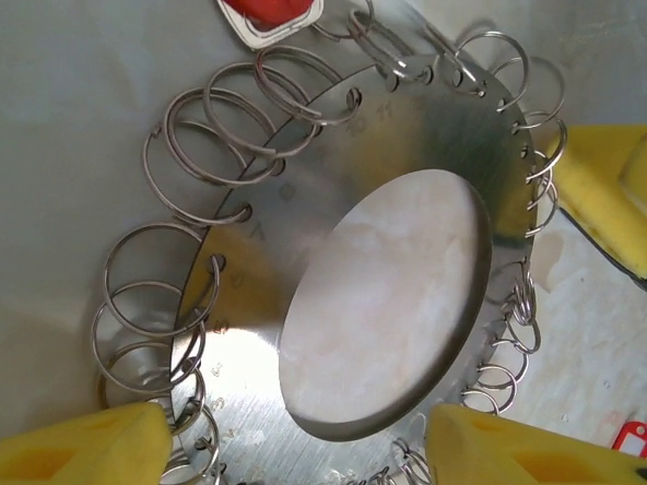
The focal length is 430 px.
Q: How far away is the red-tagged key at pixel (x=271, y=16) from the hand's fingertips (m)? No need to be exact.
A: 0.08 m
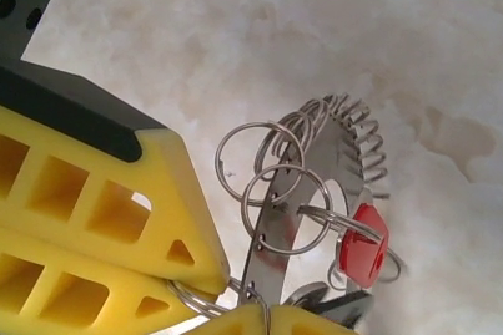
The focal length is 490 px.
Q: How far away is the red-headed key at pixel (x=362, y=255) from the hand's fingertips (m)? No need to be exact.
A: 0.06 m
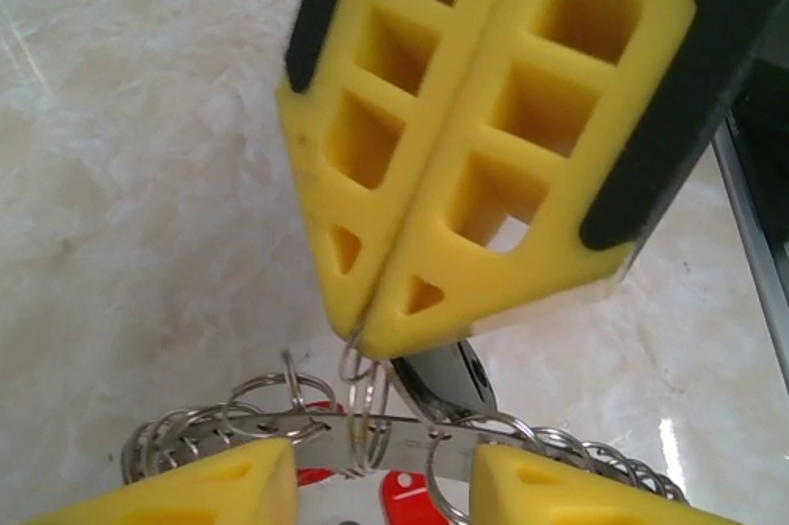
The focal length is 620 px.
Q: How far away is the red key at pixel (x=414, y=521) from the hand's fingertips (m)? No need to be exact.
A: 0.16 m
